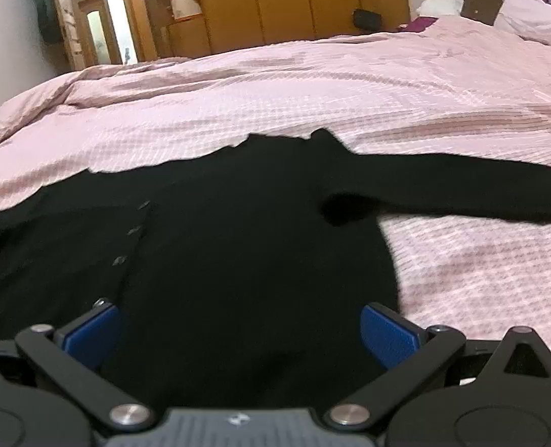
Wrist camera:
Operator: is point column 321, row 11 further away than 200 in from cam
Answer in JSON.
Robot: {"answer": false}
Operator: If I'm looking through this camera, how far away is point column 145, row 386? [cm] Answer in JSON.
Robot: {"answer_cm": 20.6}
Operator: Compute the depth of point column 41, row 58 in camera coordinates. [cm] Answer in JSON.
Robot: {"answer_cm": 248.3}
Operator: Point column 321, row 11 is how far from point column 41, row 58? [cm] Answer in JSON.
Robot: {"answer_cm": 231.8}
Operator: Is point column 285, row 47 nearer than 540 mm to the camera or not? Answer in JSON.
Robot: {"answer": false}
